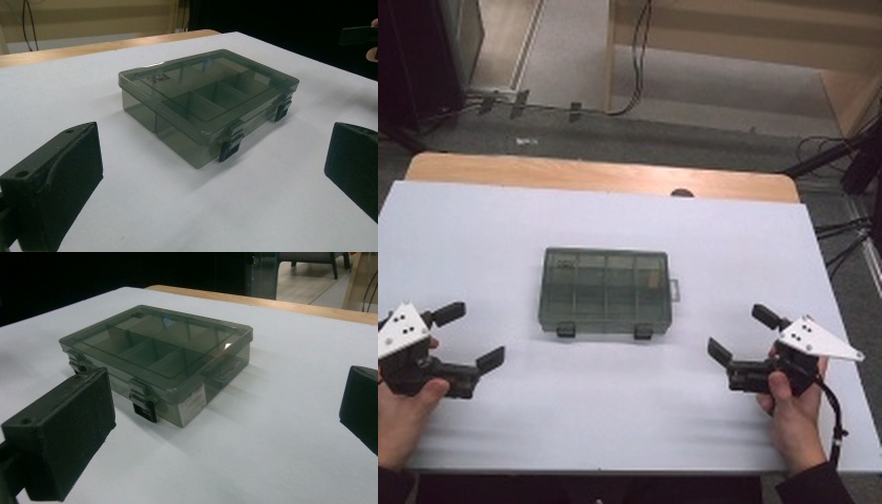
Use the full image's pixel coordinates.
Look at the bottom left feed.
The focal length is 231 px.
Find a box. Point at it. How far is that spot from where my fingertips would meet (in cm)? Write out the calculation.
Where the fingertips would meet: pixel (228, 392), depth ≈ 11.2 cm
Box: pixel (156, 353), depth ≈ 25.0 cm
Forward = object depth - fingertip depth = 25.0 - 11.2 = 13.8 cm
Right of the fingertips ≈ -6.8 cm
Down from the fingertips ≈ -3.4 cm
Total distance = sqrt(forward^2 + right^2 + down^2) = sqrt(13.8^2 + (-6.8)^2 + (-3.4)^2) = 15.8 cm
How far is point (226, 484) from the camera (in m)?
0.164
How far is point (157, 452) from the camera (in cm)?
19.1
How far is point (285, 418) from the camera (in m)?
0.209
